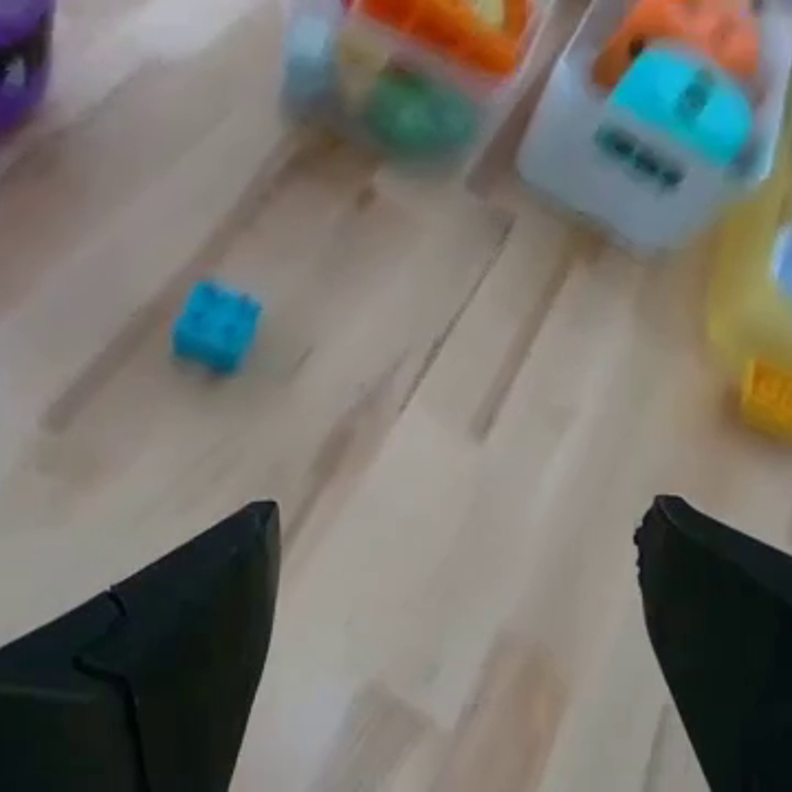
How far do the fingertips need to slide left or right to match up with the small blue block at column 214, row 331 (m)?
0.092 m to the left

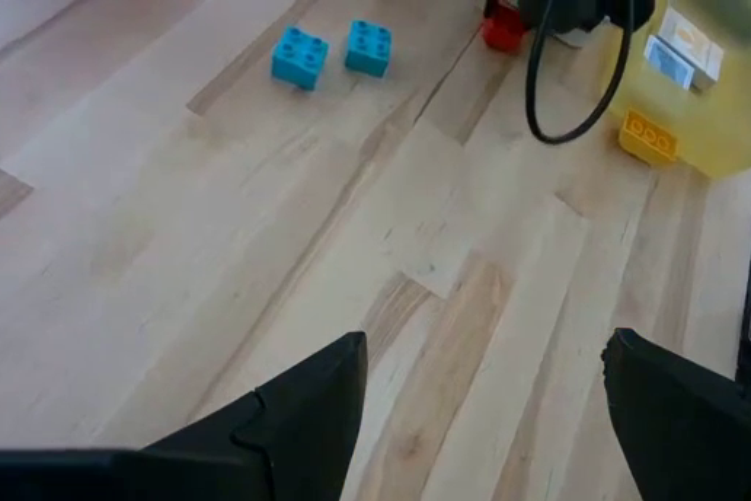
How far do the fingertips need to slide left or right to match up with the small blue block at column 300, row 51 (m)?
0.113 m to the left

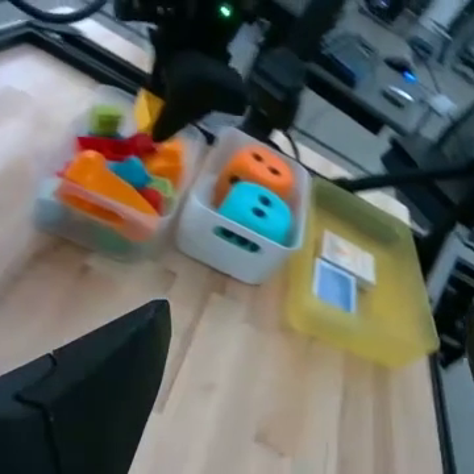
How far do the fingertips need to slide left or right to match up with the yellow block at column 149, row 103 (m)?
0.140 m to the left

